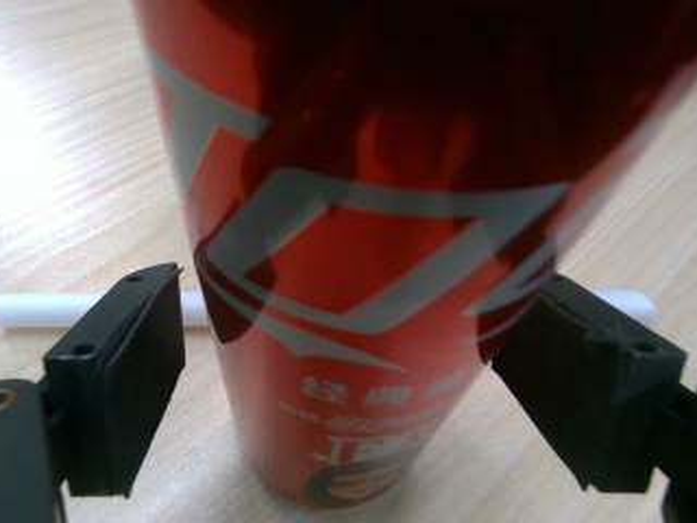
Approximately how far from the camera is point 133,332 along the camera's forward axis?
0.071 m

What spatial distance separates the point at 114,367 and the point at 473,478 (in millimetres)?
116

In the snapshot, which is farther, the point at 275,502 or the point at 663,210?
the point at 663,210

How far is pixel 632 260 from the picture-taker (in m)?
0.207

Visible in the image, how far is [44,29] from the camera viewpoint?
0.282 metres

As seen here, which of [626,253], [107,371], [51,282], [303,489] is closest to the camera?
[107,371]

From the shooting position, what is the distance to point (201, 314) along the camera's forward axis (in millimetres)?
162

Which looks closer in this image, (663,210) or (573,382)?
(573,382)

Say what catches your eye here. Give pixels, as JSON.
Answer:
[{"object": "can", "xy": [356, 164]}]

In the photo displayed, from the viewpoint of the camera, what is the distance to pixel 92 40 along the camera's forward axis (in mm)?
277

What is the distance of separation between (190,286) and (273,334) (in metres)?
0.122

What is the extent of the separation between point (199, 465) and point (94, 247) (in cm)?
9.8

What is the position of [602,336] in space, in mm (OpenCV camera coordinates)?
(37, 11, 73)

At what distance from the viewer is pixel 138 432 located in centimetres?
7.4

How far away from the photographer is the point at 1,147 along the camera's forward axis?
0.211m

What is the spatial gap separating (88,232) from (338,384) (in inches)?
6.36

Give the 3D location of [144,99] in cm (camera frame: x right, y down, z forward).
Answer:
(-10.9, -8.7, 24.4)

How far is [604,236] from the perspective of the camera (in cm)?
21.4
